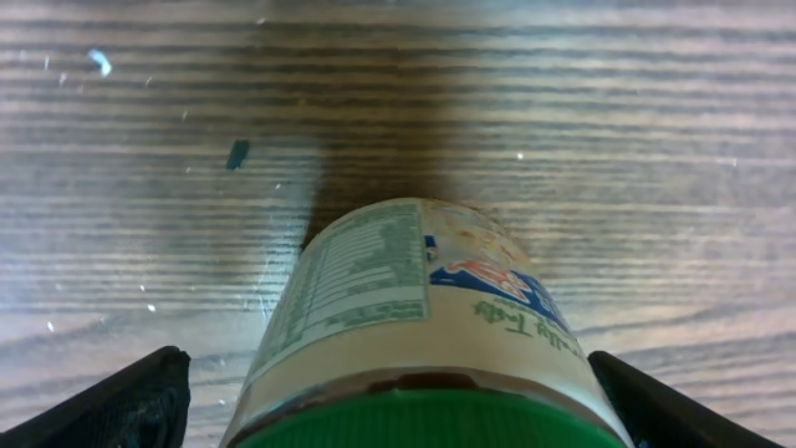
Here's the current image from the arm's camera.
(1) So how far away from us is the green lid in this picture, in centimeters?
Solution: 4.9 centimetres
(2) How much do the fingers need to go left or right to get in line with the green lid, in centimeters?
Solution: 0.3 centimetres right
